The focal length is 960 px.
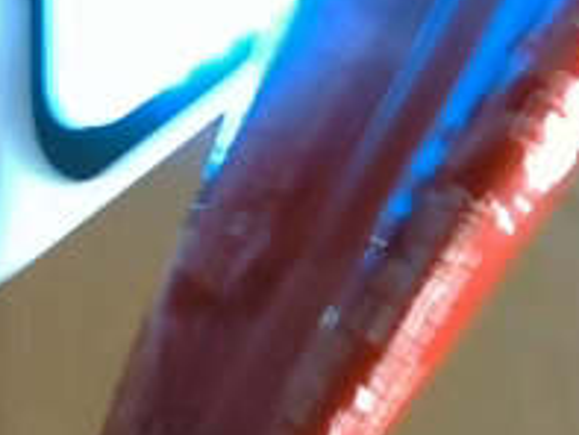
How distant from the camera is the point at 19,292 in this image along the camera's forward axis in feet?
0.942

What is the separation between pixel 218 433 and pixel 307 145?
0.024 metres

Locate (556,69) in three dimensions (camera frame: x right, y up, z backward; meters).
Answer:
(0.017, 0.010, -0.068)

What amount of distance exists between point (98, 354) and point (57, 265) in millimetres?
34

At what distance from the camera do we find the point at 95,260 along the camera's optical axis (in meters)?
0.281

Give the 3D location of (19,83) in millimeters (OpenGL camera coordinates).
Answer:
(-25, 12, -86)

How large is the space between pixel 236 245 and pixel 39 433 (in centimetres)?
26.8

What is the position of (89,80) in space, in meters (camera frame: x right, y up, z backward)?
(-0.020, 0.014, -0.096)

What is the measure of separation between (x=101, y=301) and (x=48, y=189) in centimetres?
19.8

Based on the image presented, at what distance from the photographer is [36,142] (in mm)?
91

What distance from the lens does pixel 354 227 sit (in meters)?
0.073

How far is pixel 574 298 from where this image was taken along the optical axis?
0.875 ft

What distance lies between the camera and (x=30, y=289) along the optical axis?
28.9cm

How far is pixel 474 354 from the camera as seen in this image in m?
0.281

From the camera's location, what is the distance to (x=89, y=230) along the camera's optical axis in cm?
27.5

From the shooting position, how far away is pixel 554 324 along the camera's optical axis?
0.272 metres
